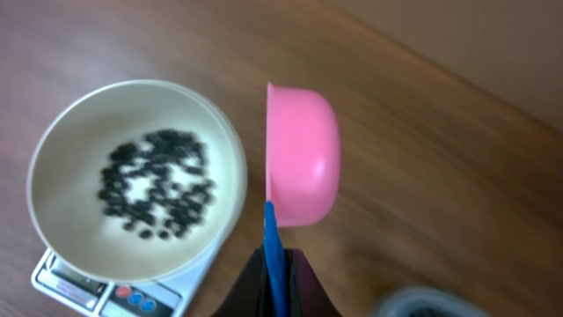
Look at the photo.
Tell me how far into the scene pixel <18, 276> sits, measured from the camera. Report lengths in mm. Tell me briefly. The depth at pixel <18, 276> is 299 millimetres.
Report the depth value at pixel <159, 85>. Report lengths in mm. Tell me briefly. The distance between the lens and pixel <159, 85> is 250 millimetres.
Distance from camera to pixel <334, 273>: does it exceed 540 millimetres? No
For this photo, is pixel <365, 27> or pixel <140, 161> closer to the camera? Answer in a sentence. Between pixel <365, 27> and pixel <140, 161>, the lens is nearest to pixel <140, 161>.
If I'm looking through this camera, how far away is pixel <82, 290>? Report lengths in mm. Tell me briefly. The z-distance from the camera to pixel <82, 290> is 286 millimetres.
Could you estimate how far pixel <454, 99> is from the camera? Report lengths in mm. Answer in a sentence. Relative to the camera, pixel <454, 99> sits at a depth of 398 millimetres.
